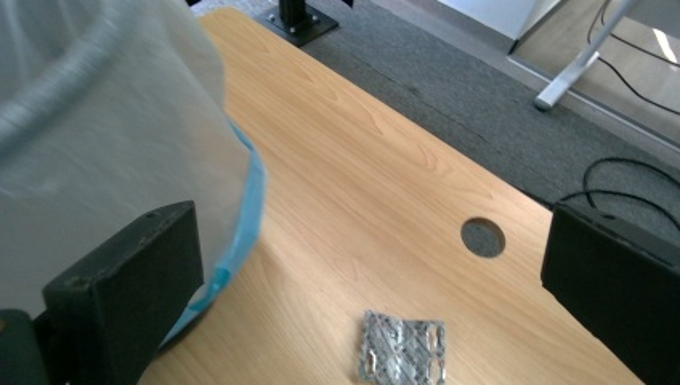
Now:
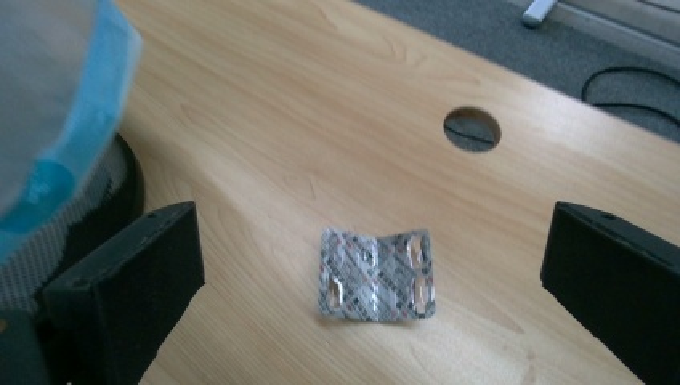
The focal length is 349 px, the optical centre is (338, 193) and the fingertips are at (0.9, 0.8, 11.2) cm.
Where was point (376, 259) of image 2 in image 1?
[400, 337]
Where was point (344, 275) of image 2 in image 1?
[377, 348]
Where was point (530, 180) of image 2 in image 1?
[524, 286]
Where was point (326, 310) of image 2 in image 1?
[363, 375]
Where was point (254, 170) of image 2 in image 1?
[311, 250]
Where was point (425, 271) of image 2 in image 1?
[439, 355]
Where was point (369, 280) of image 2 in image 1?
[395, 354]
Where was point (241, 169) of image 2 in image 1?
[301, 247]
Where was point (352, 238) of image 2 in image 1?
[385, 319]
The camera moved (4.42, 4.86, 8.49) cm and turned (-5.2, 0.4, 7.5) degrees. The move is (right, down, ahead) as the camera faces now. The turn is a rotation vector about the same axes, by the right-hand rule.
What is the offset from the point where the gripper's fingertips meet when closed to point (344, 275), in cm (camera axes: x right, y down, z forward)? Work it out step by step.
Match in image 1: (377, 348)
Lens distortion: small
Corrected for the turn = (377, 348) rotated by (5.2, -0.4, -7.5) degrees = (390, 305)
Shift in x = 390 - 344 = 46 px
Pixels from centre = 390 - 338 = 52 px
Depth = (focal length * move right - pixels from centre * move ahead) / shift = (349 * 4.42 - 52 * 8.49) / 46 = (1542.58 - 441.48) / 46 = 1101.1 / 46 = 23.9 cm
Right of the camera = (x - centre x) * depth / focal length = (344 - 338) * 23.9 / 349 = 0.4 cm
Down from the camera = (y - centre y) * depth / focal length = (275 - 193) * 23.9 / 349 = 5.6 cm
Offset = (right, down, depth) - fingertips = (0.4, 5.6, 23.9) - (0.9, 0.8, 11.2) = (-0.5, 4.8, 12.7) cm
Between the fingers? no
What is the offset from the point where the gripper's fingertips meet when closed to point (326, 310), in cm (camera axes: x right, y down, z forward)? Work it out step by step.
Match in image 1: (363, 375)
Lens distortion: small
Corrected for the turn = (363, 375) rotated by (5.2, -0.4, -7.5) degrees = (380, 332)
Shift in x = 380 - 326 = 54 px
Pixels from centre = 380 - 338 = 42 px
Depth = (focal length * move right - pixels from centre * move ahead) / shift = (349 * 4.42 - 42 * 8.49) / 54 = (1542.58 - 356.58) / 54 = 1186 / 54 = 22.0 cm
Right of the camera = (x - centre x) * depth / focal length = (326 - 338) * 22.0 / 349 = -0.8 cm
Down from the camera = (y - centre y) * depth / focal length = (310 - 193) * 22.0 / 349 = 7.4 cm
Offset = (right, down, depth) - fingertips = (-0.8, 7.4, 22.0) - (0.9, 0.8, 11.2) = (-1.7, 6.6, 10.8) cm
Between the fingers? no
